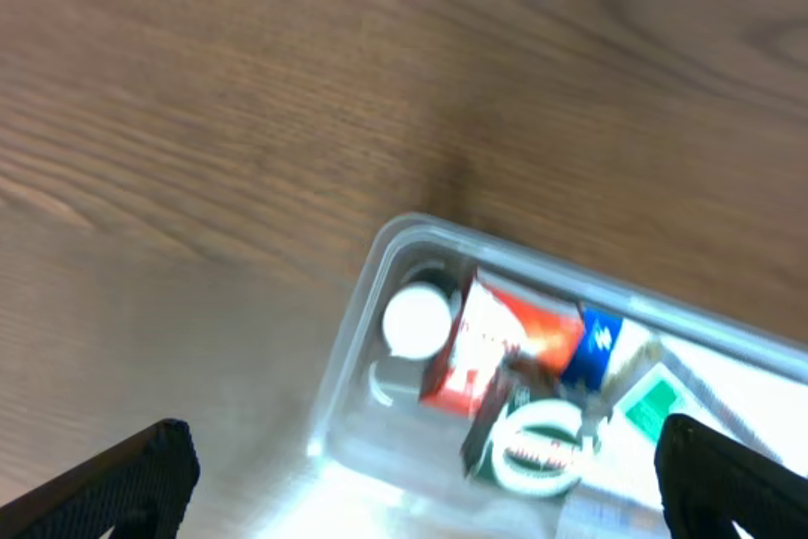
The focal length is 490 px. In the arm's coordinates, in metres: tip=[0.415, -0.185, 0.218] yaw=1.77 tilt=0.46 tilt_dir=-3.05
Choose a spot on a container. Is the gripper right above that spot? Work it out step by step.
Container: pixel (382, 434)
Spot straight below the gripper: (398, 346)
Gap right in the picture ≈ -0.008 m
Gap up in the picture ≈ -0.077 m
Picture right, in the arm's axes = (cos(yaw), sin(yaw)) = (cos(1.77), sin(1.77)) = (-0.198, 0.980)
Picture up, in the arm's axes = (-sin(yaw), cos(yaw)) = (-0.980, -0.198)
Move = gap right × picture right + gap up × picture up = -0.008 × (-0.198, 0.980) + (-0.077) × (-0.980, -0.198) = (0.077, 0.007) m
Goal = tip + move = (0.415, -0.185) + (0.077, 0.007) = (0.492, -0.178) m
Length of the move = √(0.077² + 0.007²) = 0.077 m
Lined up (within 0.02 m)? 0.077 ≥ 0.02, so no
